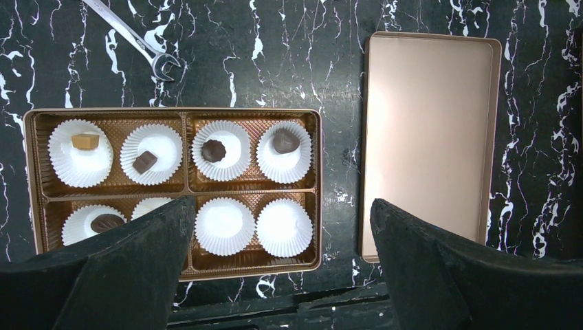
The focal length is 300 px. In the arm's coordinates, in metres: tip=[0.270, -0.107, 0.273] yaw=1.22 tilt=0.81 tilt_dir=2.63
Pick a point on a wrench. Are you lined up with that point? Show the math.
Wrench: pixel (157, 58)
Spot straight below the gripper: (254, 166)
Offset right in the image ≈ -0.119 m
Offset up in the image ≈ 0.135 m
Image right, in the arm's axes = (cos(yaw), sin(yaw)) = (cos(1.22), sin(1.22)) = (0.344, 0.939)
Image up, in the arm's axes = (-sin(yaw), cos(yaw)) = (-0.939, 0.344)
Move = offset right × image right + offset up × image up = -0.119 × (0.344, 0.939) + 0.135 × (-0.939, 0.344) = (-0.168, -0.065) m
Target = tip + move = (0.270, -0.107) + (-0.168, -0.065) = (0.102, -0.172) m
Distance to move = √((-0.168)² + (-0.065)²) = 0.180 m
Lined up (within 0.02 m)? 0.180 ≥ 0.02, so no
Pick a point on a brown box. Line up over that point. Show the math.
Brown box: pixel (57, 199)
Spot straight below the gripper: (254, 166)
Offset right in the image ≈ -0.221 m
Offset up in the image ≈ -0.031 m
Image right, in the arm's axes = (cos(yaw), sin(yaw)) = (cos(1.22), sin(1.22)) = (0.344, 0.939)
Image up, in the arm's axes = (-sin(yaw), cos(yaw)) = (-0.939, 0.344)
Move = offset right × image right + offset up × image up = -0.221 × (0.344, 0.939) + (-0.031) × (-0.939, 0.344) = (-0.047, -0.218) m
Target = tip + move = (0.270, -0.107) + (-0.047, -0.218) = (0.223, -0.325) m
Distance to move = √((-0.047)² + (-0.218)²) = 0.223 m
Lined up before moving (within 0.02 m)? 0.223 ≥ 0.02, so no
